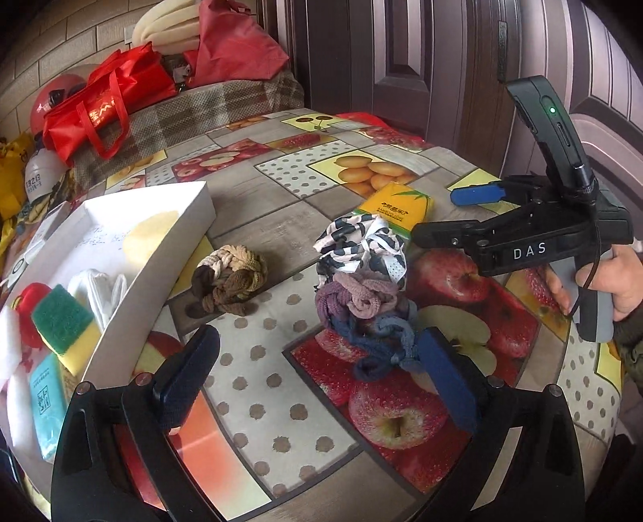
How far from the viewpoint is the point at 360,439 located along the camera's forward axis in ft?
0.326

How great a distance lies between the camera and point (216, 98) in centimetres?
53.0

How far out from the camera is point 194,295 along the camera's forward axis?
6.02 inches

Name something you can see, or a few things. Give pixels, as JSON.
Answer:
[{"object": "dark door", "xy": [442, 60]}]

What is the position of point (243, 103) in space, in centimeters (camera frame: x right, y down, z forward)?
(-21.1, -44.9, 57.1)

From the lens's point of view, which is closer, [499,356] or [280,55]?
[499,356]

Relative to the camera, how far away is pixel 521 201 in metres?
0.159

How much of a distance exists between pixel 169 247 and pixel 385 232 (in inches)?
6.07

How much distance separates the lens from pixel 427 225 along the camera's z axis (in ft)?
0.528

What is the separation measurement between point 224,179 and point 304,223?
156 millimetres

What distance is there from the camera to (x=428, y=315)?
0.149 metres

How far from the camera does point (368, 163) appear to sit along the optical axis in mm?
320

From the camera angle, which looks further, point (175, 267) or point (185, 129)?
point (185, 129)

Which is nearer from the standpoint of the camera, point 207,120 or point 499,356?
point 499,356

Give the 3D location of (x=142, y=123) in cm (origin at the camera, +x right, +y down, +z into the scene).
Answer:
(-46.4, -36.8, 45.3)

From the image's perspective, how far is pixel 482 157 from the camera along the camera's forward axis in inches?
15.95

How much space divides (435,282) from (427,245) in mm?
27

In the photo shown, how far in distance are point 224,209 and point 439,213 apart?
0.229 meters
